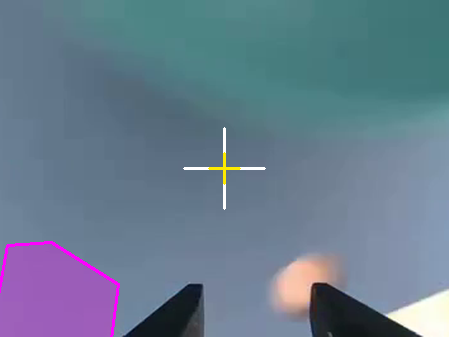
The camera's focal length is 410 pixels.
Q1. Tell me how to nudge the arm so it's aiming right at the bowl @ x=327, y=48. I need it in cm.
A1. 2.4 cm right and 6.4 cm up, then it's aligned.

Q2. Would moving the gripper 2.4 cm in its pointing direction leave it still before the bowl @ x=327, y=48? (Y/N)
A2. Y

